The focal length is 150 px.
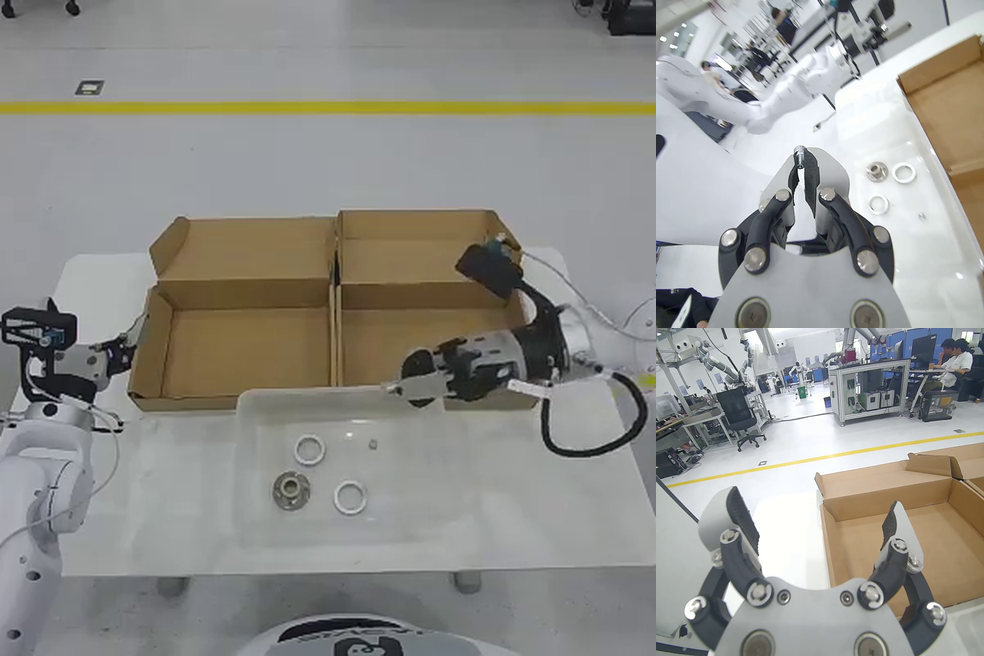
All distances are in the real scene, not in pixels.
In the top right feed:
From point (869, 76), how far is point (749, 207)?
0.67 m

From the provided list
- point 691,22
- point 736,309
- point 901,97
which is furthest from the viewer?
point 691,22

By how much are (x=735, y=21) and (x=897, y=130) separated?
546.2cm

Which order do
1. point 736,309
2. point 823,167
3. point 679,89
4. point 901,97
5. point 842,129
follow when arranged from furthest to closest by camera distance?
point 842,129 > point 901,97 > point 679,89 > point 823,167 > point 736,309

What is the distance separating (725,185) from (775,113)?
0.29 meters

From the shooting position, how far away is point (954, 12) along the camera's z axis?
1.976ft

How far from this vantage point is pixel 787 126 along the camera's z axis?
7.968 feet

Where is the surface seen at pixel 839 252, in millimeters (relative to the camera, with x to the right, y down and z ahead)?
(8, 37, 62)

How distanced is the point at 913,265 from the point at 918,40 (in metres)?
0.98

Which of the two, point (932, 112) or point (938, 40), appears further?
point (938, 40)

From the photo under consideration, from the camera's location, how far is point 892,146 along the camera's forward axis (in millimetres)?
416

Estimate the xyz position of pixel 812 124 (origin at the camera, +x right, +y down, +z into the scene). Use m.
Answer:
(-0.117, -0.519, 1.951)

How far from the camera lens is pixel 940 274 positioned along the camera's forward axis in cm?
25.0

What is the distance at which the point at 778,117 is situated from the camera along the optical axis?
0.52 metres

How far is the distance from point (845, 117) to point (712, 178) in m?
0.50

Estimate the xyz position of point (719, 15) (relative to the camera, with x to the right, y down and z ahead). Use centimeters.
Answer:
(-267.5, -395.0, 340.5)

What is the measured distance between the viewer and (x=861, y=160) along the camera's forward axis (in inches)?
18.10

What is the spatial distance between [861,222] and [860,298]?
31 mm

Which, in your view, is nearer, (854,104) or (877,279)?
(877,279)

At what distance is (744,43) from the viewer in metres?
3.91

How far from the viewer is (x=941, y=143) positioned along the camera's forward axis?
13.35 inches

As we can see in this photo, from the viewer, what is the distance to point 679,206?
24.1 centimetres

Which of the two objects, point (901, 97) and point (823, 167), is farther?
point (901, 97)
